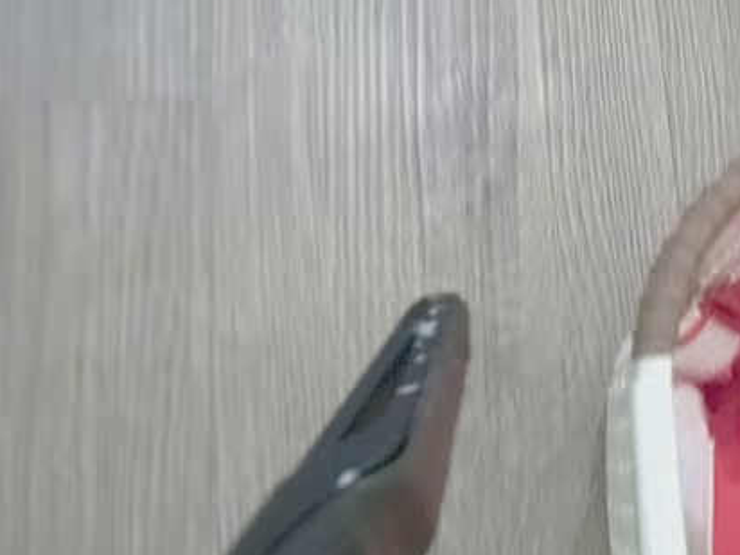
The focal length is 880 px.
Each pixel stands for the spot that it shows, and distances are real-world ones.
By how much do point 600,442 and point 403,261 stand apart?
10.4 centimetres

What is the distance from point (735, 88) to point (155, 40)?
0.776 ft

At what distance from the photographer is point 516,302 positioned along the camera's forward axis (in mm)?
347

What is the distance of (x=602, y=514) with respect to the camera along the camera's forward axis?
330mm

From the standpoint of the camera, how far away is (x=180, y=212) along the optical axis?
0.361 meters

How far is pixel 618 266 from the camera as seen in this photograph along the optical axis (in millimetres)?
346

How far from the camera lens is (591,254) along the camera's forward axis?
0.348 m

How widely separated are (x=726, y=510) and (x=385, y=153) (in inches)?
7.43

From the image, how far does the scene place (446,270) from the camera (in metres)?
0.351

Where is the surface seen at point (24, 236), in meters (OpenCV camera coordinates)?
(-0.118, -0.016, 0.363)

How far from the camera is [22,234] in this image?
363mm

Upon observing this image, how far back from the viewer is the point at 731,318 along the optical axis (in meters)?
0.280

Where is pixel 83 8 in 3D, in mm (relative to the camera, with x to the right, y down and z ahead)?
(-106, -105, 376)

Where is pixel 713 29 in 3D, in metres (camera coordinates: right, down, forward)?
(0.148, -0.112, 0.363)

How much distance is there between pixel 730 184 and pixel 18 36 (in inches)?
11.16

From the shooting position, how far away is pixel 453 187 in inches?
14.05

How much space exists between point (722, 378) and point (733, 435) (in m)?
0.019

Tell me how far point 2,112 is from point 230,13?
0.286 feet
